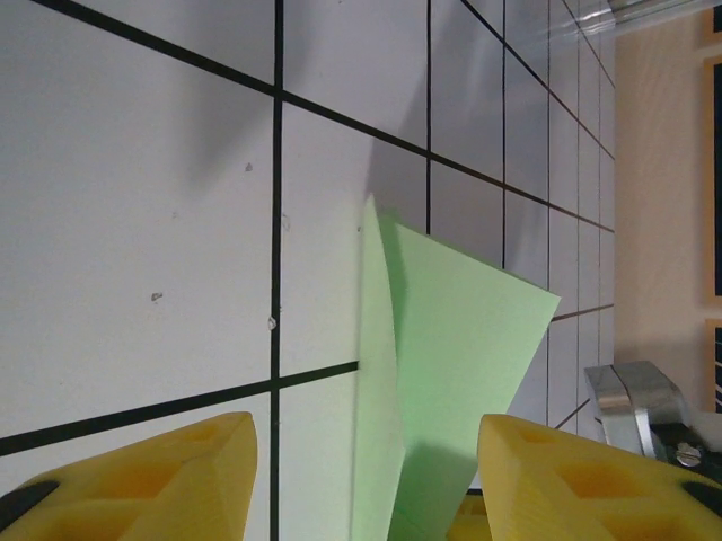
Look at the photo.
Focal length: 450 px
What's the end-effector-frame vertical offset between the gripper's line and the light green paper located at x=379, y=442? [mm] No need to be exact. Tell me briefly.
63 millimetres down in the tool frame.
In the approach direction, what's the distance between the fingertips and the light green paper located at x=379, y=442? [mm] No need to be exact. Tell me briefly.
Around 56 millimetres to go.
